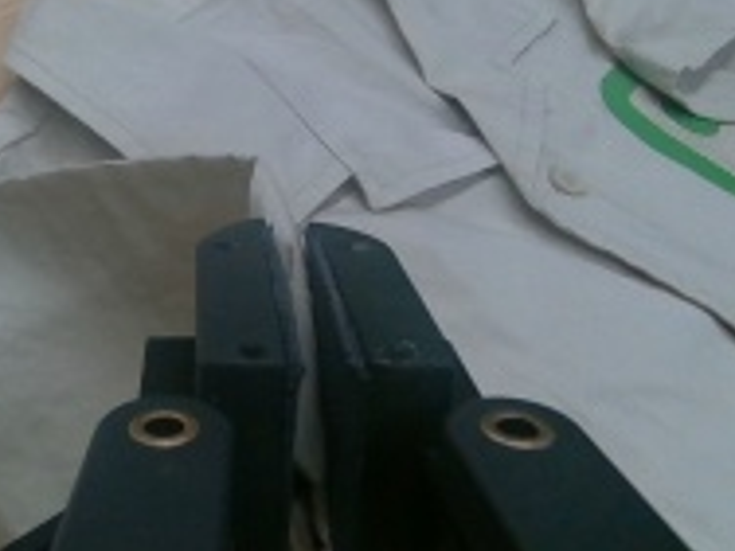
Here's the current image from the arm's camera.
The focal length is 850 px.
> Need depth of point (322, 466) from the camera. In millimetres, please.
92 mm
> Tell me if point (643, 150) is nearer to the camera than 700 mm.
Yes
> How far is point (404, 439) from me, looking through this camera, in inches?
3.2 in
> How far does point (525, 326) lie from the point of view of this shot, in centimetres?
21.1 cm
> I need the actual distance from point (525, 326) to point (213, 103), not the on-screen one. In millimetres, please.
93 mm
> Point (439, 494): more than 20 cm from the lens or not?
No
